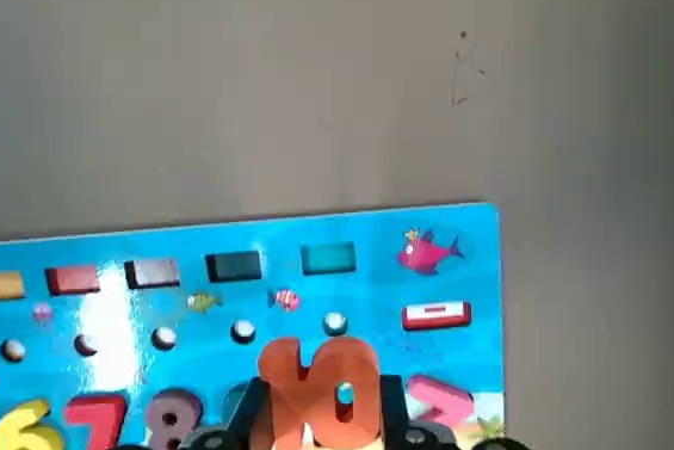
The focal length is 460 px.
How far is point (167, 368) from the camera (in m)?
0.229
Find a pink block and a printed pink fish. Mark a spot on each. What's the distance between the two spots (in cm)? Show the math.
Pink block: pixel (452, 405), depth ≈ 22.8 cm
Printed pink fish: pixel (288, 300), depth ≈ 22.4 cm
Gap in the image plane ≈ 9.6 cm
Depth gap = 22.8 - 22.4 = 0.4 cm
Straight-line distance = √(gap in the image plane² + depth gap²) = √(9.6² + 0.4²) = 9.6 cm
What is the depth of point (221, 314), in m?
0.224
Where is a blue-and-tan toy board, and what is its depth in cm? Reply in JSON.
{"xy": [107, 332], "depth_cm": 22.5}
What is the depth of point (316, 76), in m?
0.208
